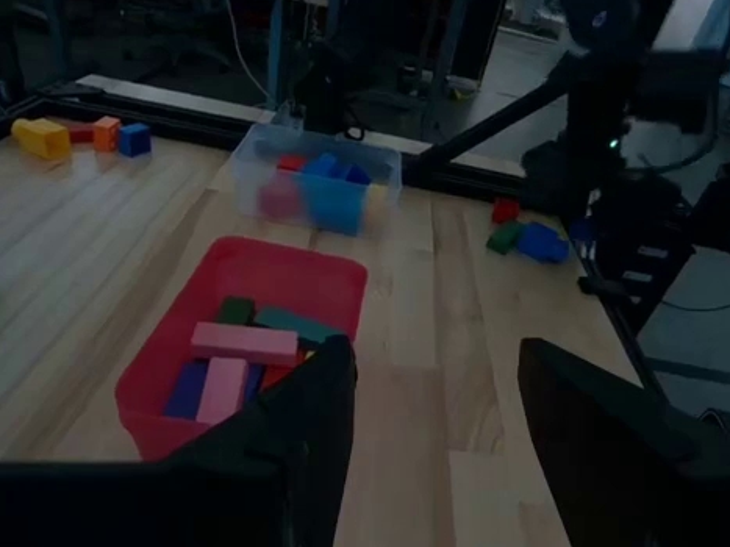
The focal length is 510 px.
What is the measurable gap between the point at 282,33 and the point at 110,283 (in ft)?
9.304

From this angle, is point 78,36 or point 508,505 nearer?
point 508,505

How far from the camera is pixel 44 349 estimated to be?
383 mm

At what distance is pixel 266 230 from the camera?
56.3cm

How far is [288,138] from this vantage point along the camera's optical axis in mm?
648

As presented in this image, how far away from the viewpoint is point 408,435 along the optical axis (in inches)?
14.63

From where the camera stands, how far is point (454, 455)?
14.31 inches

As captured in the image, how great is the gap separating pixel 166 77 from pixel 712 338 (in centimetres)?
333.8

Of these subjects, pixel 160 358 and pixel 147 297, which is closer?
pixel 160 358

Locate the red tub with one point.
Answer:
[246, 328]

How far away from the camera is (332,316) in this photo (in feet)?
1.451

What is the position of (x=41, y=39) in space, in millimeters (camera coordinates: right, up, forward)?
(-1991, 1443, 3237)

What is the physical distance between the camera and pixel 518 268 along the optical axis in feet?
1.935

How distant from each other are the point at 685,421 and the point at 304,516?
53mm

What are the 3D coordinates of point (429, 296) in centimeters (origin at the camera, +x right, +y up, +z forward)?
(6.6, -2.3, 51.7)

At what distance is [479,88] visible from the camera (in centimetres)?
384.7

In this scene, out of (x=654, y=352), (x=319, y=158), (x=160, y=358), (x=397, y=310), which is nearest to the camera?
(x=160, y=358)

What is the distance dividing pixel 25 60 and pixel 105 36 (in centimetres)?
85.2
